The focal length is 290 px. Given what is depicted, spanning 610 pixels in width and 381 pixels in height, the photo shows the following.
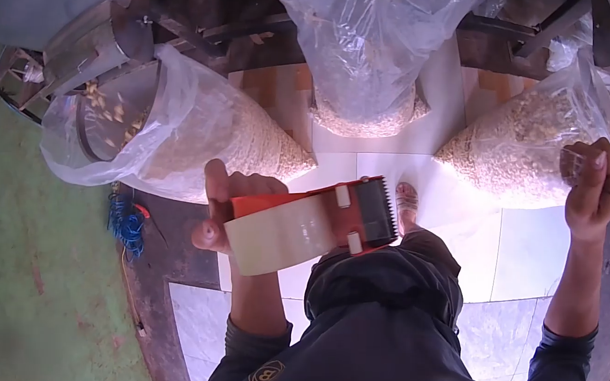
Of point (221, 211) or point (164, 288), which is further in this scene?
point (164, 288)

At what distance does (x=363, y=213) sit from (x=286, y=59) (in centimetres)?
156.7

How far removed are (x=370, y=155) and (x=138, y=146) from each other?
1180 mm

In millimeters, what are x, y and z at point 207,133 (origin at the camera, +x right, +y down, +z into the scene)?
(-273, -163, 754)

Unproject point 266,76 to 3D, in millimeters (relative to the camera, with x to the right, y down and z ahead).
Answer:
(-229, -668, 1555)

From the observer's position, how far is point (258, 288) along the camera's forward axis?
1.139ft

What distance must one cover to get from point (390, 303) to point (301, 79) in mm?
1323

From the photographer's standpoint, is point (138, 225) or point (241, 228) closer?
point (241, 228)

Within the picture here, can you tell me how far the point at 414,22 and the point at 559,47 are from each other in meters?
1.355

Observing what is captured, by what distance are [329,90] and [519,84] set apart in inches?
54.41

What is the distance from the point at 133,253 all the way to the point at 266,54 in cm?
174.1

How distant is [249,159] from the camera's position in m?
1.003

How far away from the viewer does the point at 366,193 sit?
0.232 metres

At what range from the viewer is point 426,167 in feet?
4.557

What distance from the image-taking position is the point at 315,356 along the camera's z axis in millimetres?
299

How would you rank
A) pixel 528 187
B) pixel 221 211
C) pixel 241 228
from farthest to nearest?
pixel 528 187
pixel 221 211
pixel 241 228

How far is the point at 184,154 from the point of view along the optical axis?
31.26 inches

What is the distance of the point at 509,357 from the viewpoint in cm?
134.8

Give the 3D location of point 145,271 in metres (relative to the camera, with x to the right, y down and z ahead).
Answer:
(-1.273, 0.606, 1.924)

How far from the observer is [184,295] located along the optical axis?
5.989ft

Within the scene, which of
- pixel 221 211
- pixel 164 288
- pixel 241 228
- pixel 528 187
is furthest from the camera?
pixel 164 288

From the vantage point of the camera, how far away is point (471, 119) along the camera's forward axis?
134.2cm
